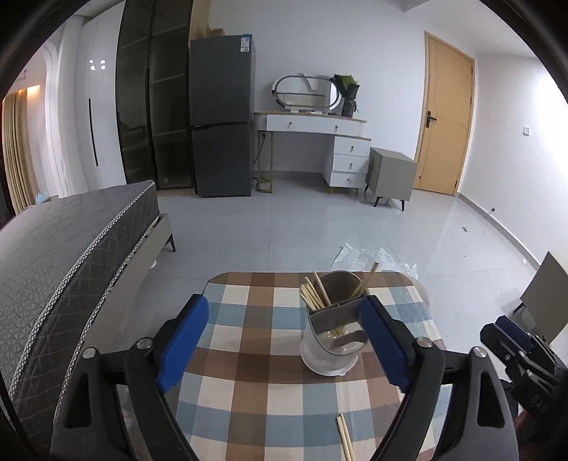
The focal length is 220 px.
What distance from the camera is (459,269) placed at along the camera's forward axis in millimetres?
1133

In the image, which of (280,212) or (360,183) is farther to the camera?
(360,183)

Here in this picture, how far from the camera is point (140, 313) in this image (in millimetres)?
812

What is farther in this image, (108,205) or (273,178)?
(273,178)

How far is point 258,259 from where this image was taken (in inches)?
46.90

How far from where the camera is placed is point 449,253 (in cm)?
128.9

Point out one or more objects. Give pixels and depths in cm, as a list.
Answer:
- checked tablecloth (248, 382): 34.1 cm

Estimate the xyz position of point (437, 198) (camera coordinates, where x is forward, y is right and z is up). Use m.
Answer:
(2.249, 1.955, 0.561)

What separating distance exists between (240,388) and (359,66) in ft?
8.329

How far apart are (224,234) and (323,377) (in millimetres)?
1163

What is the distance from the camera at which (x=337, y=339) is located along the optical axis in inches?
12.19

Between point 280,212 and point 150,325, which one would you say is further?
point 280,212

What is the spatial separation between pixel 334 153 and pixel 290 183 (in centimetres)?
58.9

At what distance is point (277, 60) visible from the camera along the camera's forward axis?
156.4 centimetres

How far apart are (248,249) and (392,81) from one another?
2.259 metres

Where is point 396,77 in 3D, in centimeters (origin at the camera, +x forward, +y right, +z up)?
(161.2, 120.7, 177.2)

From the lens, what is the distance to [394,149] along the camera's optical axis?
2104 millimetres

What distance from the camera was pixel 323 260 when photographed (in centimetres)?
119.9
